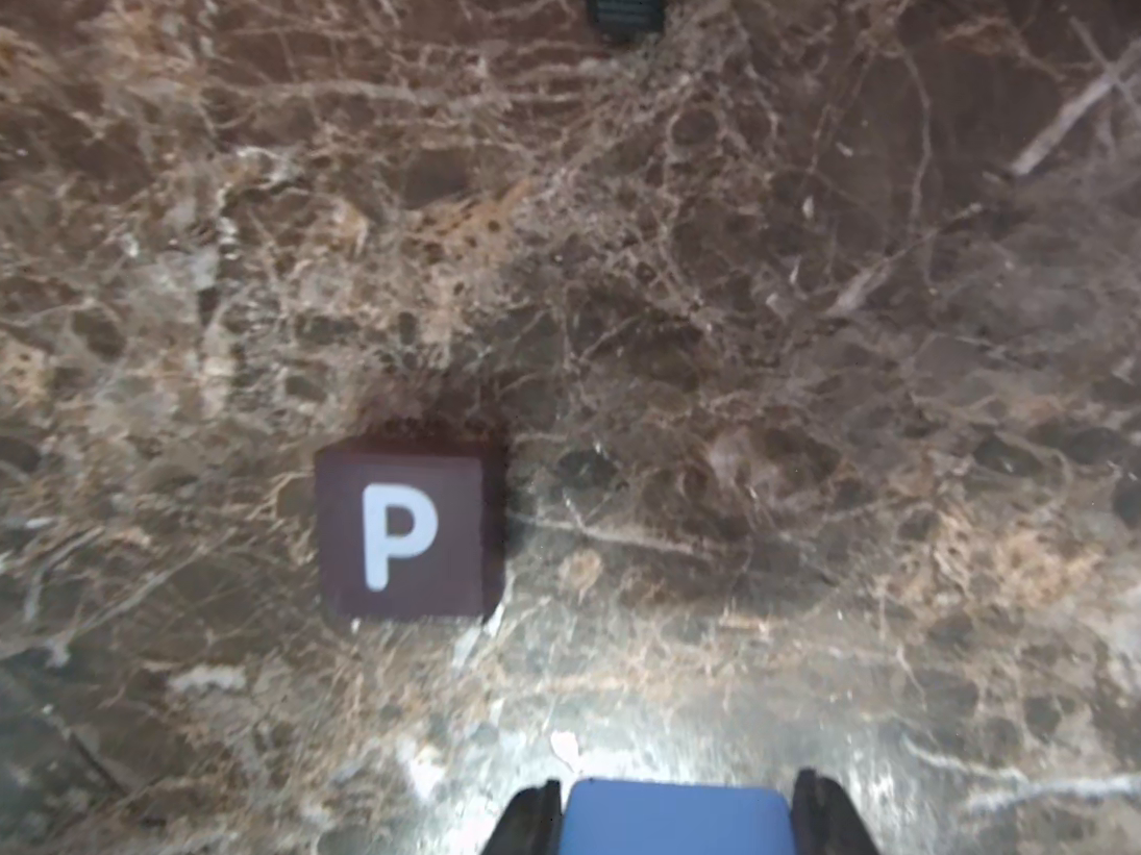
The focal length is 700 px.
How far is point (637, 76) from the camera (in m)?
0.12
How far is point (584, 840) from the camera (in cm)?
8.3
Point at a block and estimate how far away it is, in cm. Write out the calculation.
Location: (408, 503)
Opposite edges: (407, 444), (410, 619)
Size in the image = √((410 − 407)² + (619 − 444)²) = 175 px
True size ≈ 3.0 cm
Distance from the camera = focal length × true size ÷ size in the image = 700 × 3.0 ÷ 175 = 12.0 cm
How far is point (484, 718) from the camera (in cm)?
14.5
